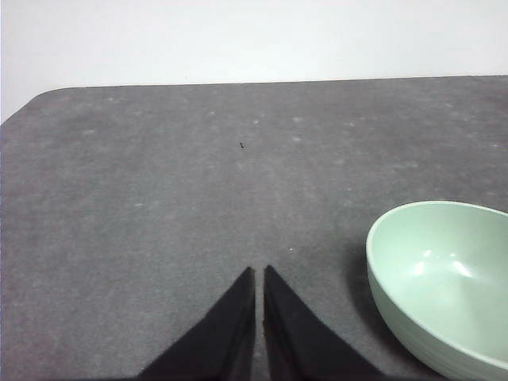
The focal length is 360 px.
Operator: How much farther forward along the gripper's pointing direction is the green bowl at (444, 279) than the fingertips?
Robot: 13.2 cm
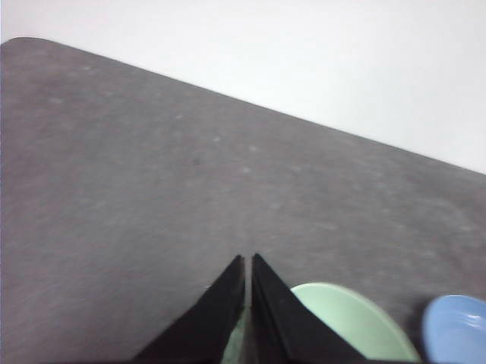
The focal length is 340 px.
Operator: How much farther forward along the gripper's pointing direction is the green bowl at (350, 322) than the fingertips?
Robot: 15.0 cm
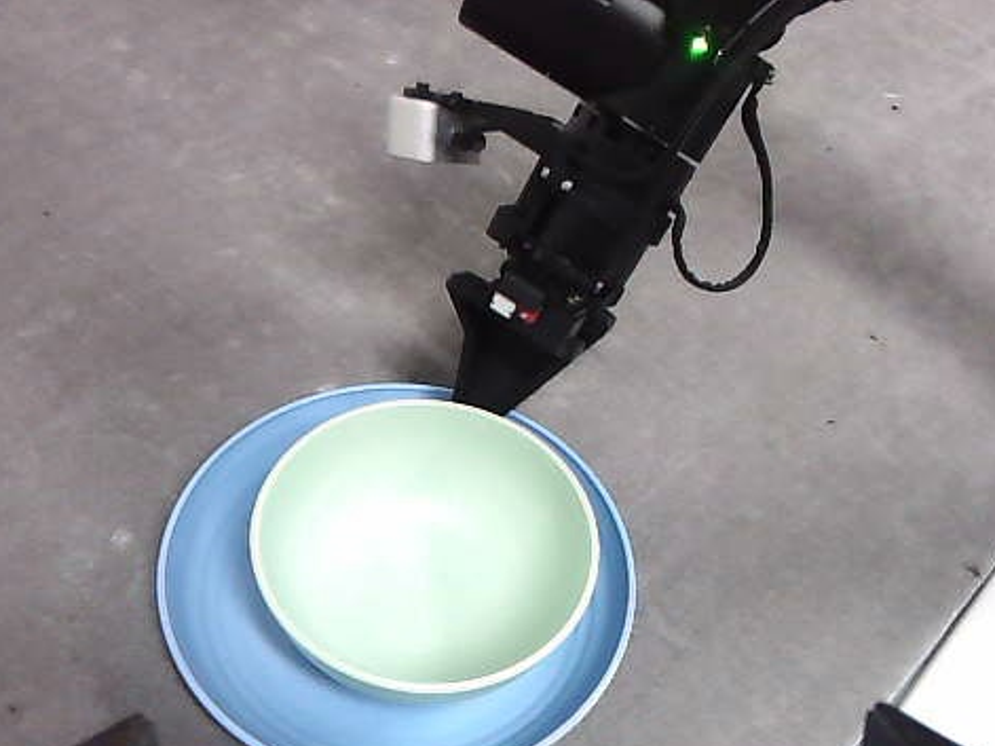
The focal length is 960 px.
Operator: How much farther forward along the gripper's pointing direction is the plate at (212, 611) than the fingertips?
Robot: 25.9 cm
